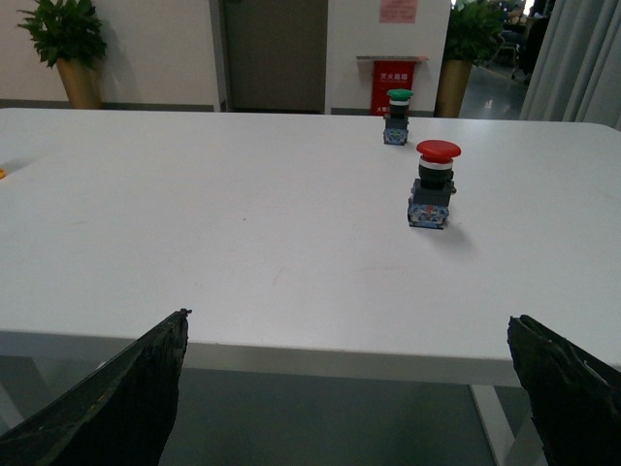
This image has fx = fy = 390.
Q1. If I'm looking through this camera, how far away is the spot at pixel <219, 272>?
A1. About 30.4 centimetres.

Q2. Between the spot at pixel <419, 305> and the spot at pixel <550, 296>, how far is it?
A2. About 10.1 centimetres.

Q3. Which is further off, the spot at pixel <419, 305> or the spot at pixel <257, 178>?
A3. The spot at pixel <257, 178>.

